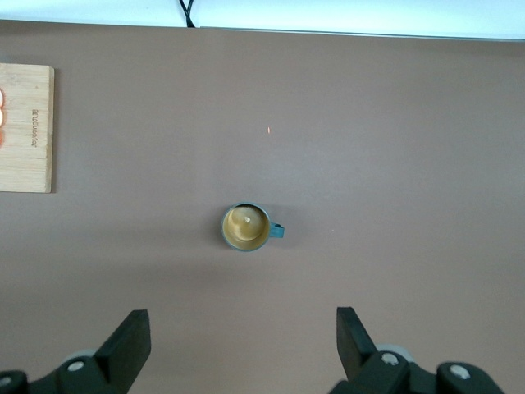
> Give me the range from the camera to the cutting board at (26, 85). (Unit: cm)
58.7 cm
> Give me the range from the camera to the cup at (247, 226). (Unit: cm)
61.5 cm
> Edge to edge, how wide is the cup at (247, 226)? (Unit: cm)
9.3 cm
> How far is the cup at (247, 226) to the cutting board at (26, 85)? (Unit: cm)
48.9 cm
